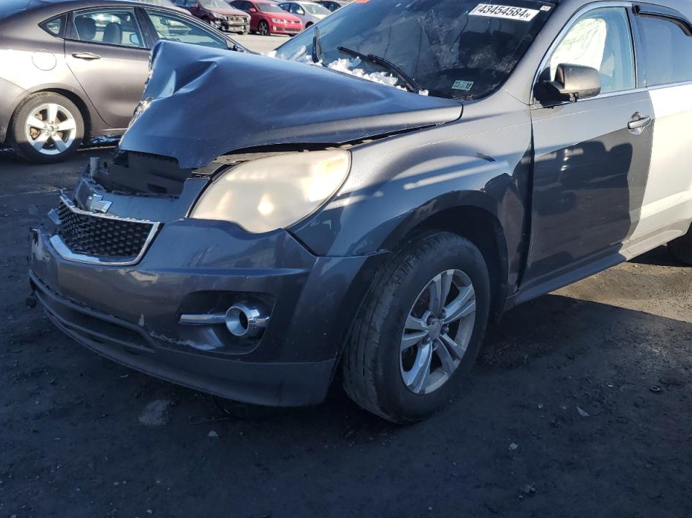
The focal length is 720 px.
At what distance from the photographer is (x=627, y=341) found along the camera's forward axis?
13.3ft

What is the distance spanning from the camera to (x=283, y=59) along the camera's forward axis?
3993 mm

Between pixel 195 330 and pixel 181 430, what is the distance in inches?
23.8

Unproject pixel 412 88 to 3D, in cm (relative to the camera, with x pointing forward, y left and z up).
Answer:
(335, -32, 80)

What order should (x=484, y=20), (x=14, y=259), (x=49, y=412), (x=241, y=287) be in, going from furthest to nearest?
(x=14, y=259)
(x=484, y=20)
(x=49, y=412)
(x=241, y=287)

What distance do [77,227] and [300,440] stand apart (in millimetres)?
1276

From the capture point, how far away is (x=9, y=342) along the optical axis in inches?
142

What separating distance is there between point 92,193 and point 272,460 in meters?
1.33

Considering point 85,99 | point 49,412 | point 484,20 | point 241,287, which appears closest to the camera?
point 241,287

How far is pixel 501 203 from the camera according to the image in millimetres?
3111

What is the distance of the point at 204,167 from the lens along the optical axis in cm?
271

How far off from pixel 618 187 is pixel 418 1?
1515mm

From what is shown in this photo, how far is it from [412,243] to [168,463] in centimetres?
126

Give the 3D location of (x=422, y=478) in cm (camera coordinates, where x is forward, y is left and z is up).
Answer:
(277, -29, -84)

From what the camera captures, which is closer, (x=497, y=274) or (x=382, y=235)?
(x=382, y=235)

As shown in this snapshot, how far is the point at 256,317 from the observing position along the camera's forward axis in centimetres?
255

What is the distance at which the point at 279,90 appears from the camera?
293cm

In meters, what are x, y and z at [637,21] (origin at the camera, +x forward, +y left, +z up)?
(4.09, -1.71, 1.39)

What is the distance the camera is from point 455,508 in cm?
261

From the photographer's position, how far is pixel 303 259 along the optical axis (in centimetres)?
253

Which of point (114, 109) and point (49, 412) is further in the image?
point (114, 109)

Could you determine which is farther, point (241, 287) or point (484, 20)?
point (484, 20)

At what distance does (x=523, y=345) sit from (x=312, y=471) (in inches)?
62.8
